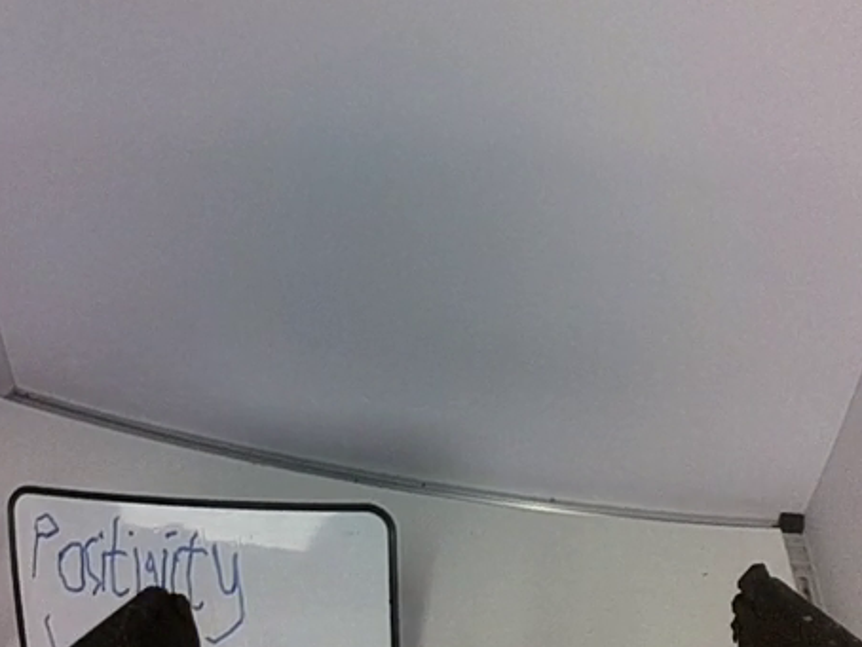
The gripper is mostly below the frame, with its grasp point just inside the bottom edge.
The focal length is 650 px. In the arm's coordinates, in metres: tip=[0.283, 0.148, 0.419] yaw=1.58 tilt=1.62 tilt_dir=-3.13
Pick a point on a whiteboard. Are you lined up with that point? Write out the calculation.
Whiteboard: at (306, 591)
Where the gripper would land if lowered vertically: below the image
Error right in the image ≈ -0.105 m
Error up in the image ≈ 0.243 m
Image right, in the arm's axes = (cos(yaw), sin(yaw)) = (cos(1.58), sin(1.58)) = (-0.009, 1.000)
Image up, in the arm's axes = (-sin(yaw), cos(yaw)) = (-1.000, -0.009)
Move = error right · image right + error up · image up = -0.105 · (-0.009, 1.000) + 0.243 · (-1.000, -0.009) = (-0.242, -0.107) m
Target = tip + move = (0.283, 0.148) + (-0.242, -0.107) = (0.041, 0.041) m
Length of the move = √((-0.242)² + (-0.107)²) = 0.265 m
Lined up (within 0.02 m)? 0.265 ≥ 0.02, so no
